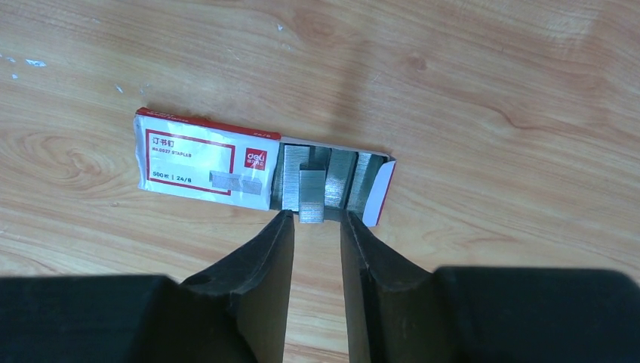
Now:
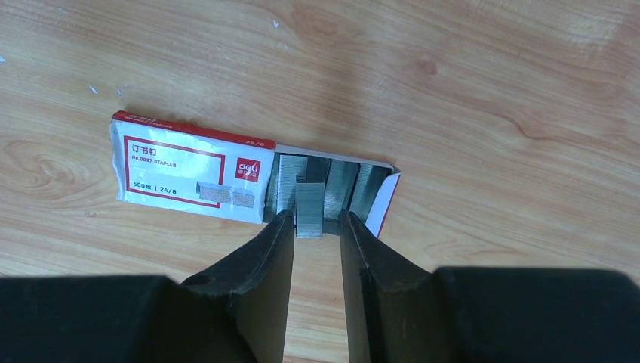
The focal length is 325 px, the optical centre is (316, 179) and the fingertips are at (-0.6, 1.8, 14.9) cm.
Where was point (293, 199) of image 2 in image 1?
[297, 186]
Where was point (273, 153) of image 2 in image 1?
[278, 144]
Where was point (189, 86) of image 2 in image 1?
[203, 85]
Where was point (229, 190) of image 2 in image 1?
[238, 179]
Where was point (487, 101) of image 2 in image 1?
[475, 94]
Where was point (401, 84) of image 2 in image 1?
[394, 79]
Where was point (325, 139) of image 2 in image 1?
[326, 131]
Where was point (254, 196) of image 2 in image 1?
[262, 183]
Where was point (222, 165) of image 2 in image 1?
[232, 155]
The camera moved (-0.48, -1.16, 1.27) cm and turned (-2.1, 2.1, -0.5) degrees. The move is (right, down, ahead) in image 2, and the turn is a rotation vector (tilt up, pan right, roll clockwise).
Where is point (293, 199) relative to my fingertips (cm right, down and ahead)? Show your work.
In image 1: (297, 186)
Lens distortion: small
Without the rotation = (297, 186) rotated by (2.1, -2.1, 0.5) degrees = (285, 174)
Shift in y = 174 - 199 = -25 px
Pixels from centre = 174 - 179 = -5 px
Depth = (focal length × move down - pixels from centre × move ahead) / shift = (325 × (-1.16) - (-5) × 1.27) / (-25) = (-377 - (-6.35)) / (-25) = -370.65 / (-25) = 14.8 cm
Right of the camera = (x - centre x) × depth / focal length = (293 - 316) × 14.8 / 325 = -1.0 cm
Down from the camera = (y - centre y) × depth / focal length = (199 - 179) × 14.8 / 325 = 0.9 cm
Offset = (right, down, depth) - fingertips = (-1.0, 0.9, 14.8) - (-0.6, 1.8, 14.9) = (-0.4, -0.9, -0.1) cm
Would the fingertips close on that exact spot? maybe
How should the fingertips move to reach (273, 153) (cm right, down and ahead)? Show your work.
In image 1: (278, 144)
Lens distortion: small
Without the rotation = (278, 144) rotated by (2.1, -2.1, 0.5) degrees = (266, 131)
Shift in y = 131 - 153 = -22 px
Pixels from centre = 131 - 179 = -48 px
Depth = (focal length × move down - pixels from centre × move ahead) / shift = (325 × (-1.16) - (-48) × 1.27) / (-22) = (-377 - (-60.96)) / (-22) = -316.04 / (-22) = 14.4 cm
Right of the camera = (x - centre x) × depth / focal length = (273 - 316) × 14.4 / 325 = -1.9 cm
Down from the camera = (y - centre y) × depth / focal length = (153 - 179) × 14.4 / 325 = -1.2 cm
Offset = (right, down, depth) - fingertips = (-1.9, -1.2, 14.4) - (-0.6, 1.8, 14.9) = (-1.3, -3.0, -0.5) cm
Would the fingertips close on that exact spot? no
